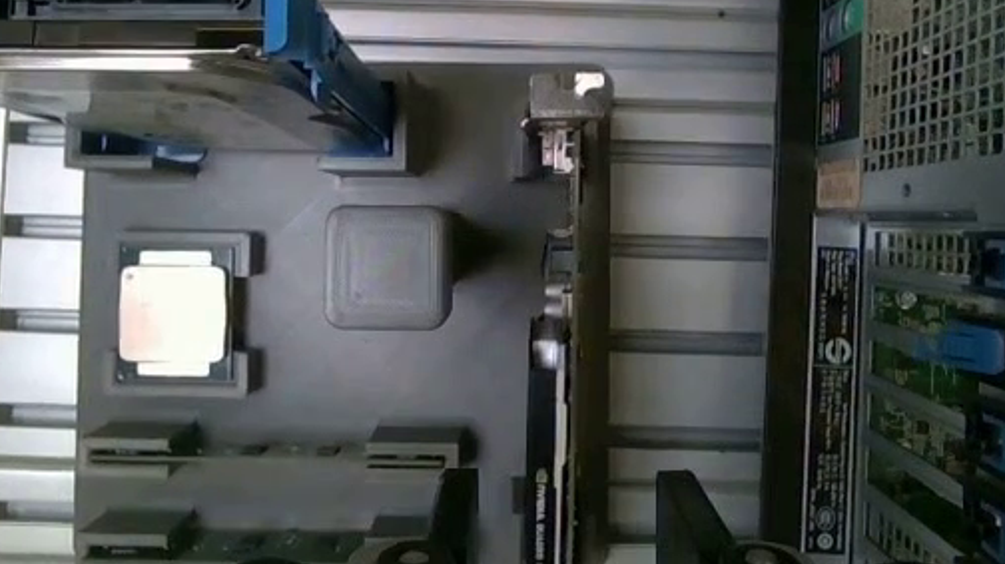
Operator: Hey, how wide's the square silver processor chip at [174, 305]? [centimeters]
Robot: Best guess: 4.1 centimeters.
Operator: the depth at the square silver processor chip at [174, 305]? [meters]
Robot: 0.300 meters or so.
